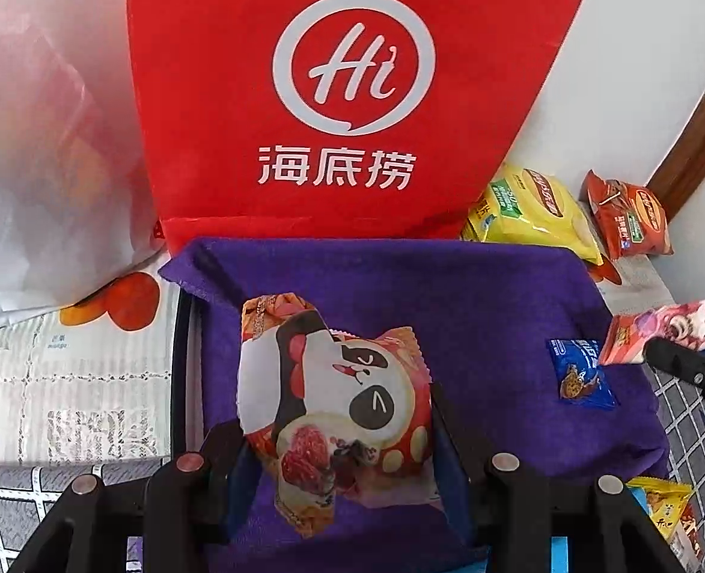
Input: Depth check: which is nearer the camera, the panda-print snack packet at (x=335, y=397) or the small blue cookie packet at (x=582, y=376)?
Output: panda-print snack packet
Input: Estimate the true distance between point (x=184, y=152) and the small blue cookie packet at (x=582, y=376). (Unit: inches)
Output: 12.1
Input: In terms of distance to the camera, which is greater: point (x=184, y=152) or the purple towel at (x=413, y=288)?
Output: purple towel at (x=413, y=288)
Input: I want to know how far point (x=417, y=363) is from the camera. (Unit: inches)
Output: 4.3
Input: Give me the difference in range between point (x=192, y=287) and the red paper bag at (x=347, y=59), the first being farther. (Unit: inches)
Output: 1.7
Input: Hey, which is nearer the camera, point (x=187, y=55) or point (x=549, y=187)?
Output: point (x=187, y=55)
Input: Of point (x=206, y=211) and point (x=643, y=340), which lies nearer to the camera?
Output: point (x=643, y=340)
